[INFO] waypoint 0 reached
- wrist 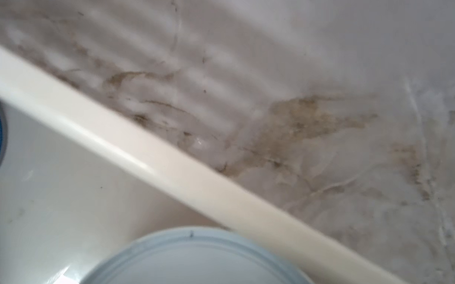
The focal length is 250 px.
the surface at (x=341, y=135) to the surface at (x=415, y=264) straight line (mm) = 79
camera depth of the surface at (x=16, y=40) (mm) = 106
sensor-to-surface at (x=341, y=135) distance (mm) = 137
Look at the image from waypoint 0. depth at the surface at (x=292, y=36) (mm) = 133
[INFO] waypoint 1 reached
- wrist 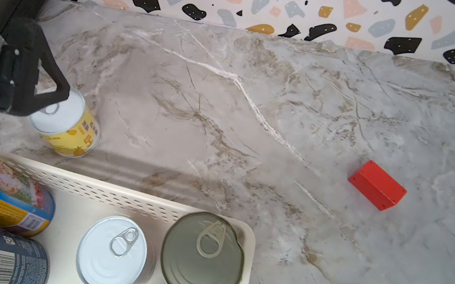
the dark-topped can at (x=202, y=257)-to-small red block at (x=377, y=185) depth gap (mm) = 147
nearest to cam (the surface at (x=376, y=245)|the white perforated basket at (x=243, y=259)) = white perforated basket at (x=243, y=259)
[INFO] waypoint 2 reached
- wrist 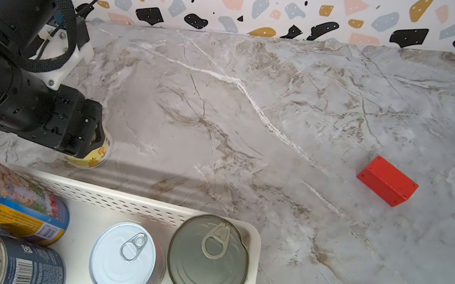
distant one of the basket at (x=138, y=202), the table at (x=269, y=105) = table
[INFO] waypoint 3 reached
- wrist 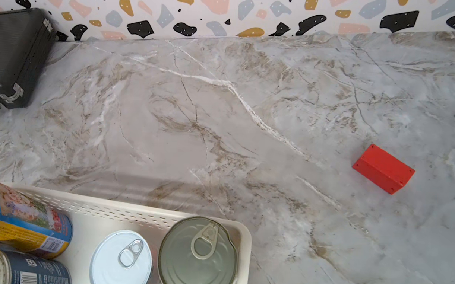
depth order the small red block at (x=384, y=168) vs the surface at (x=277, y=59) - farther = surface at (x=277, y=59)
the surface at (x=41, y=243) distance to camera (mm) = 281
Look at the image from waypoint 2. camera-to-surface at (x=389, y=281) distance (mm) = 319
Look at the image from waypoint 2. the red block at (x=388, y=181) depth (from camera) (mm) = 354
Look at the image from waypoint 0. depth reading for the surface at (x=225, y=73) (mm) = 126
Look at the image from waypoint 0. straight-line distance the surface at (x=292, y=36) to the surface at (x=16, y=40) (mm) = 127
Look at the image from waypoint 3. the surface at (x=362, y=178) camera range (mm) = 374
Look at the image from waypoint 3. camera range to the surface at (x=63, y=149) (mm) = 414
